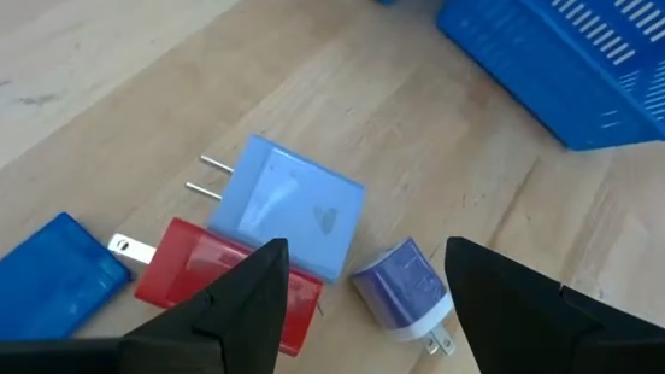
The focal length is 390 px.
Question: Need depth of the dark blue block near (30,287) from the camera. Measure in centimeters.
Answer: 12.9 centimeters

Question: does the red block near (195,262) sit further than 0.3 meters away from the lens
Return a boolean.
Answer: False

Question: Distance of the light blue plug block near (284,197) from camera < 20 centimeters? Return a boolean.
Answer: True

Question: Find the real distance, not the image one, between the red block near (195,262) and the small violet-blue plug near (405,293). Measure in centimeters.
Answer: 8.3 centimeters

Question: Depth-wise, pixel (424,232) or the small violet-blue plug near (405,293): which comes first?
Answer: The small violet-blue plug near (405,293)

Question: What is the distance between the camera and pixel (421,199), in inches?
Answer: 8.1 inches

